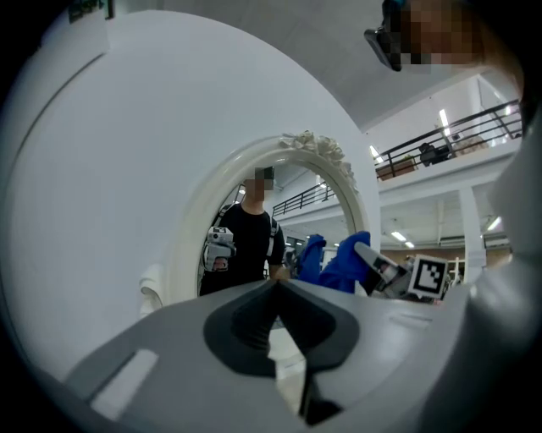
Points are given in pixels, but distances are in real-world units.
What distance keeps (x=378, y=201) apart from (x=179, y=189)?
84.1cm

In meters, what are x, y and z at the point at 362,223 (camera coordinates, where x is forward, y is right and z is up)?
(0.374, 0.292, -0.024)

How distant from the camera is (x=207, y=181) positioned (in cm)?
18.8

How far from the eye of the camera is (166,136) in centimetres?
17.4

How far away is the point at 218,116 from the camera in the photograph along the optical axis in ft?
0.735

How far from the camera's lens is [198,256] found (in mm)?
179

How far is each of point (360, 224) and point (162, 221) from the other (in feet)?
1.689

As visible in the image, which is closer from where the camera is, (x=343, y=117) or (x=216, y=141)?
(x=216, y=141)

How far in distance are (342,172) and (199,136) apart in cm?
38.0

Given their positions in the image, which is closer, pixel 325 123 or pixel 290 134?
pixel 290 134

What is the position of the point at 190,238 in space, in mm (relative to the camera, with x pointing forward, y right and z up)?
(168, -125, -32)

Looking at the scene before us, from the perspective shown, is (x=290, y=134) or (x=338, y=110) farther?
(x=338, y=110)

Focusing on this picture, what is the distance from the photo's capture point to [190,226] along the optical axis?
0.169 metres

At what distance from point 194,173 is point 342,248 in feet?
1.078

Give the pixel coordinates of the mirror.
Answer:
(280,219)

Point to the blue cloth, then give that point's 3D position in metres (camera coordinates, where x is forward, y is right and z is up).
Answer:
[344,263], at (0.244, 0.148, -0.100)

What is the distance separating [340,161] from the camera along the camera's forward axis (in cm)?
33.6

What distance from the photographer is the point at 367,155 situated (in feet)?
2.092

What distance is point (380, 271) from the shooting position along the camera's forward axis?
0.611 ft
